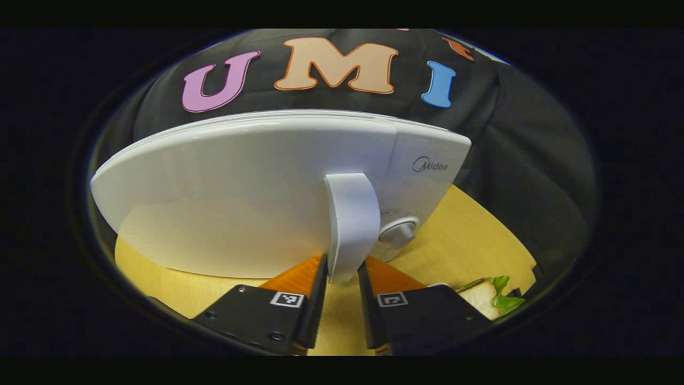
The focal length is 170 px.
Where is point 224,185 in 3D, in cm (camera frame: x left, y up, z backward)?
(7.1, 0.7, -8.5)

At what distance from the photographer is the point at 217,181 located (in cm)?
8.2

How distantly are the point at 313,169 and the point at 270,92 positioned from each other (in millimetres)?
446

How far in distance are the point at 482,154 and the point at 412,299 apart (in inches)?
29.86

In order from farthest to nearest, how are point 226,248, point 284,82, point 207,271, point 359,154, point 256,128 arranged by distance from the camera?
point 284,82 > point 207,271 > point 226,248 > point 359,154 > point 256,128

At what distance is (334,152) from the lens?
0.089 metres

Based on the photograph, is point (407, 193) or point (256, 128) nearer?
point (256, 128)

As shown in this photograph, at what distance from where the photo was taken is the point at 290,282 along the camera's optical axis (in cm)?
9.5

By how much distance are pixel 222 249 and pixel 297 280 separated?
0.092m

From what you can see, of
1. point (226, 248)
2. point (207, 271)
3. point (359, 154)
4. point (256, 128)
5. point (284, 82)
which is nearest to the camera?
point (256, 128)

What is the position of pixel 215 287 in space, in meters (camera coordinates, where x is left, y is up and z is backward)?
(0.188, -0.156, -0.164)

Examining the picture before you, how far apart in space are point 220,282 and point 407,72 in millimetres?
754

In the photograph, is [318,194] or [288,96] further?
[288,96]

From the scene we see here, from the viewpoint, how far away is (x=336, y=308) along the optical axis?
186 mm

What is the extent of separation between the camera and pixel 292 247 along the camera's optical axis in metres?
0.137

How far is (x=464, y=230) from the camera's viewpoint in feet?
1.107

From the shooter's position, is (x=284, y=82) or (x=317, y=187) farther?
(x=284, y=82)

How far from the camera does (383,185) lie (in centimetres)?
11.5

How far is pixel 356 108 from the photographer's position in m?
0.445

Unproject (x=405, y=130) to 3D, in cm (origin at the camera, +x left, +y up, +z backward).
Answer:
(-3.8, 4.4, -9.2)

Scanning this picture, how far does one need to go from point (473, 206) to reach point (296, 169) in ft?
1.890

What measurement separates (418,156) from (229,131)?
116 mm

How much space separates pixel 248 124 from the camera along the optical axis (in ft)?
0.227
